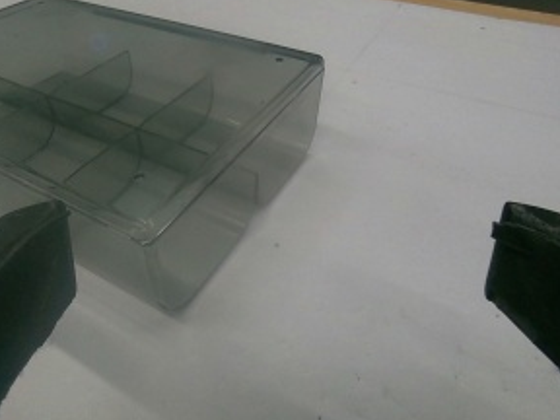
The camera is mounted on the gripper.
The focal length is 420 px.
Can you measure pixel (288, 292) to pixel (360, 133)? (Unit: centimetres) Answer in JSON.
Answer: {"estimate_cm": 11.4}
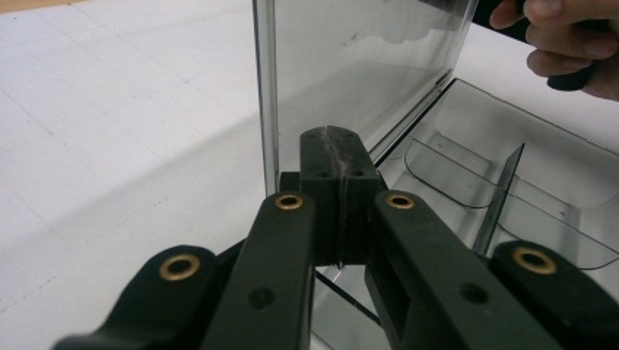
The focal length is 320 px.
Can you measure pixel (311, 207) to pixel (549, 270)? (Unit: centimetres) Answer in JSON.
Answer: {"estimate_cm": 4.8}
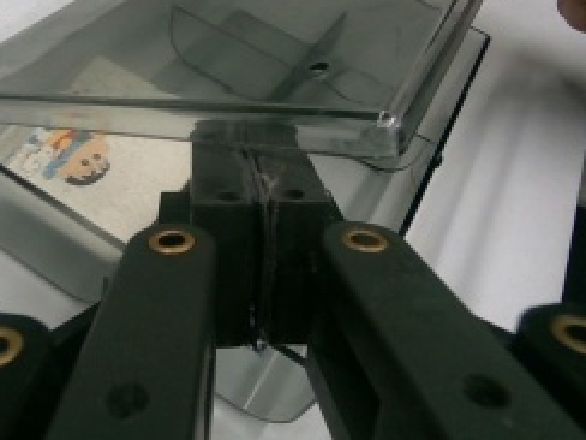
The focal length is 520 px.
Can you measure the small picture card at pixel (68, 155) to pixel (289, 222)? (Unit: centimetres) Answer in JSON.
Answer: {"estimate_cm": 9.5}
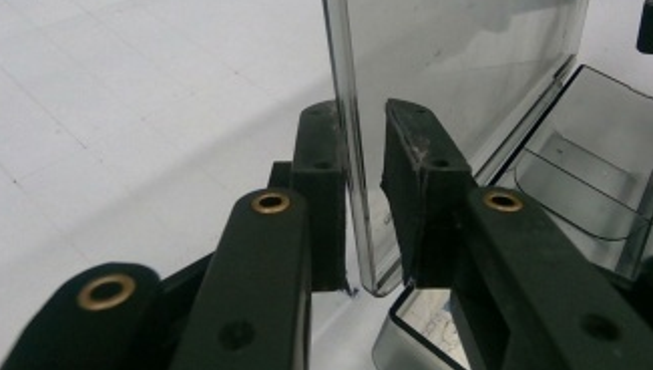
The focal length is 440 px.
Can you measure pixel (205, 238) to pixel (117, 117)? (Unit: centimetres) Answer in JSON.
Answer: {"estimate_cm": 8.7}
